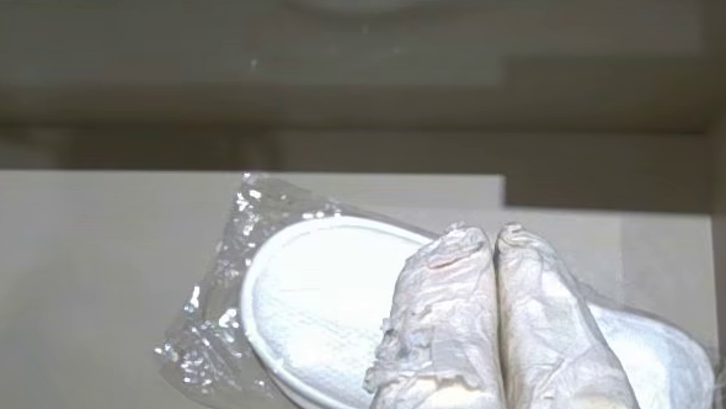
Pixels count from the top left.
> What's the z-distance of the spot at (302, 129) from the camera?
54.2 centimetres
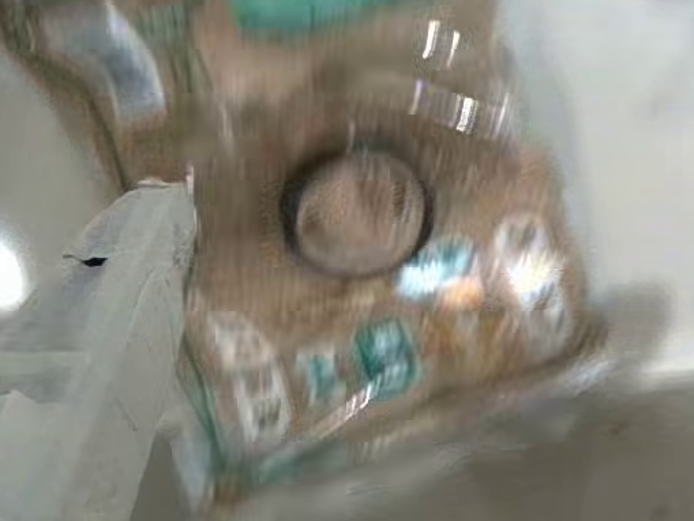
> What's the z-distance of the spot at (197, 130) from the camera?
37.8 centimetres
